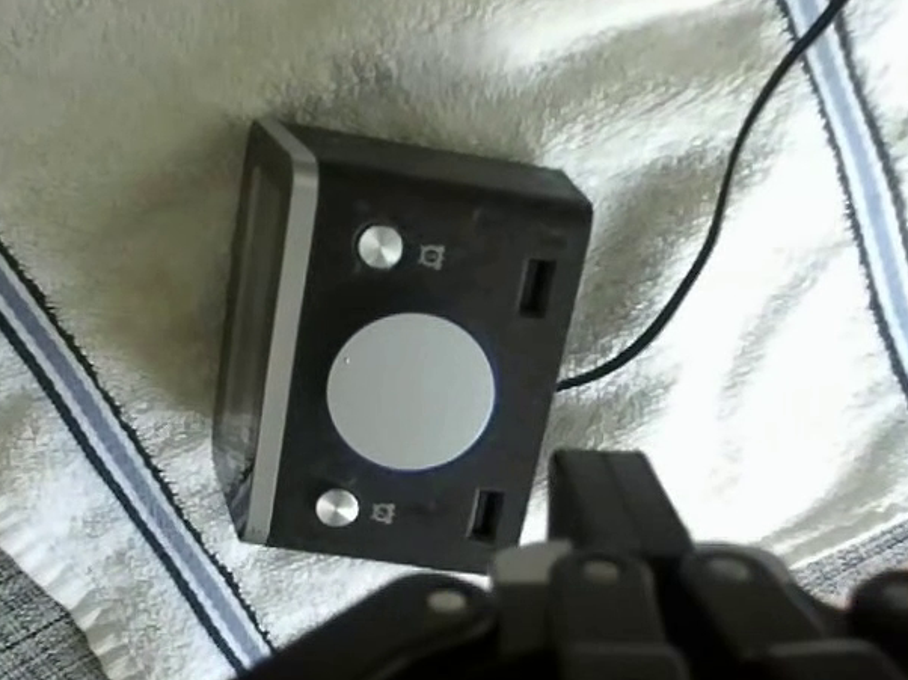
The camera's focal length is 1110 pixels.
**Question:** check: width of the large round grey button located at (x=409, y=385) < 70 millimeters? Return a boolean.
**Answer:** True

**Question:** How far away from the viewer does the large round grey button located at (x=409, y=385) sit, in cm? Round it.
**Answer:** Roughly 25 centimeters

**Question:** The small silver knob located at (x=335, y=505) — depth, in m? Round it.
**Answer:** Roughly 0.26 meters

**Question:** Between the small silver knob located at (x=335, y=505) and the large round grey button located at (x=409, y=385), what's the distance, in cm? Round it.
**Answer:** Roughly 4 centimeters

